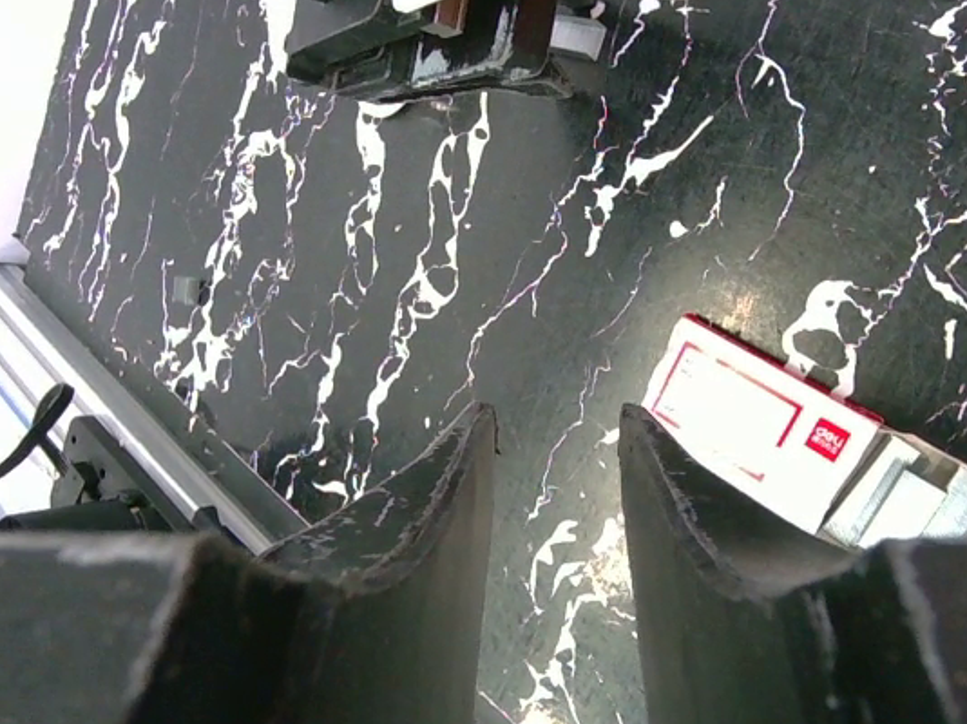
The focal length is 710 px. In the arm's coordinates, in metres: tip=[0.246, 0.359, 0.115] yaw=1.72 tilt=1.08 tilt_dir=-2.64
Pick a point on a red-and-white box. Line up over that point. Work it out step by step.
Red-and-white box: pixel (768, 431)
Spot straight below the gripper: (716, 421)
Gap right in the image ≈ 0.017 m
Gap up in the image ≈ -0.003 m
Image right, in the arm's axes = (cos(yaw), sin(yaw)) = (cos(1.72), sin(1.72)) = (-0.149, 0.989)
Image up, in the arm's axes = (-sin(yaw), cos(yaw)) = (-0.989, -0.149)
Move = gap right × image right + gap up × image up = 0.017 × (-0.149, 0.989) + (-0.003) × (-0.989, -0.149) = (0.000, 0.017) m
New position = tip + move = (0.246, 0.359) + (0.000, 0.017) = (0.246, 0.376) m
Distance to move = √(0.000² + 0.017²) = 0.017 m
Already lined up (within 0.02 m)? 0.017 < 0.02, so yes
